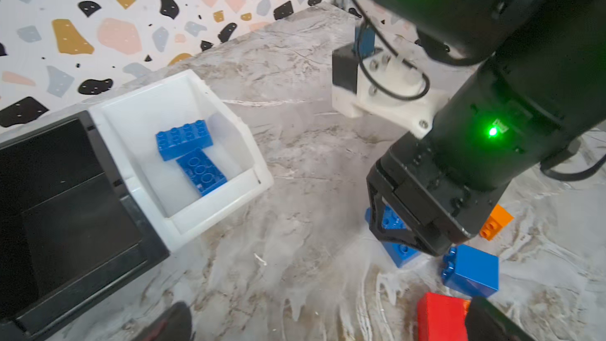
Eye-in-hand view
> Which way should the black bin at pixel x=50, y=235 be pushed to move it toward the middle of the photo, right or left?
right
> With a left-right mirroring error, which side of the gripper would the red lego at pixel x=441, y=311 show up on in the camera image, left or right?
left
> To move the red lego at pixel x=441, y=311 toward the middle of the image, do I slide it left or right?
left
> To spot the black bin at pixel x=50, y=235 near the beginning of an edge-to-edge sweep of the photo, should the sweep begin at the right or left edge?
left
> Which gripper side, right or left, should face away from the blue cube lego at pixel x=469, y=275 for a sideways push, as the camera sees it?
left
